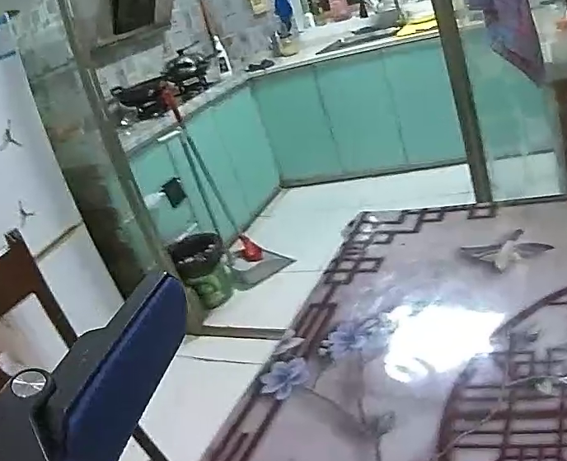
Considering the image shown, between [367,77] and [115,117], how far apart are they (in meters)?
1.405

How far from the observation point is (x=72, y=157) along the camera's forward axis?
76.67 inches

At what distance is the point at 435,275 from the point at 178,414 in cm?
133.3

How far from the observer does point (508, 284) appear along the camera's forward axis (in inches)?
23.00

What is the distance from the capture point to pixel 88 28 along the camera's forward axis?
240.5 centimetres

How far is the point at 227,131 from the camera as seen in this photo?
2800mm

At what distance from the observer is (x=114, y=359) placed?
0.099 metres

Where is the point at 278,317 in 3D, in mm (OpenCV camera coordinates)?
(-29, 352, 2038)

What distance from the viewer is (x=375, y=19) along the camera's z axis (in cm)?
286.1

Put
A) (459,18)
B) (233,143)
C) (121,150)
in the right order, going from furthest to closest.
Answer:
(233,143) > (121,150) > (459,18)

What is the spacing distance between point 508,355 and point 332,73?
8.144 ft

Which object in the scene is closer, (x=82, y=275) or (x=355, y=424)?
(x=355, y=424)

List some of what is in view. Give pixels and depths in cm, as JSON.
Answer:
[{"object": "patterned table", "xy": [467, 399], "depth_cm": 46.1}]

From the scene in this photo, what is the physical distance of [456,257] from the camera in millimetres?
678

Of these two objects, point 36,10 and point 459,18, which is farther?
point 36,10

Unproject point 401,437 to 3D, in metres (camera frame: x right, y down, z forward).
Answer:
(0.103, 0.202, 0.452)

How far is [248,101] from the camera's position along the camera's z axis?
2.973m

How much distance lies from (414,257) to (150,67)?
2.683 meters
